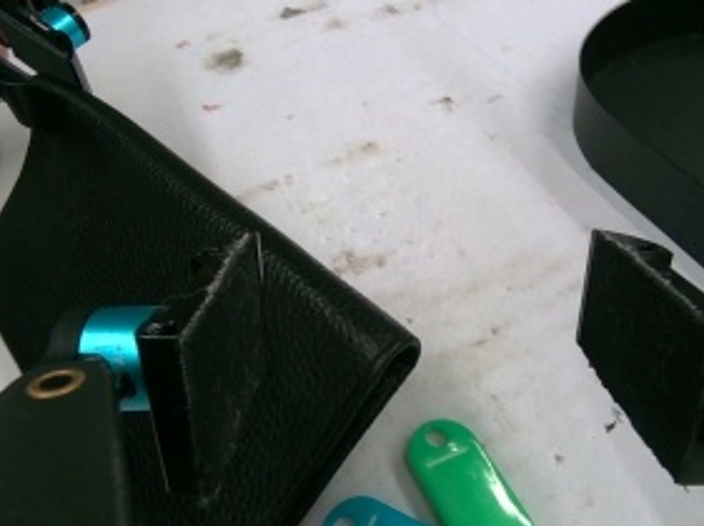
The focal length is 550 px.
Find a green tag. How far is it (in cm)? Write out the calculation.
Position in the image: (484, 519)
Endpoints: (438, 520), (503, 477)
Span in the image = √((503 − 438)² + (520 − 477)²) = 78 px
Actual span ≈ 2.2 cm
Depth = focal length × actual span / span in the image = 550 × 2.2 / 78 = 15.5 cm
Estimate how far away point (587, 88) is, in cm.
22.0
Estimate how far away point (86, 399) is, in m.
0.07
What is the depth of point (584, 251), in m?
0.20
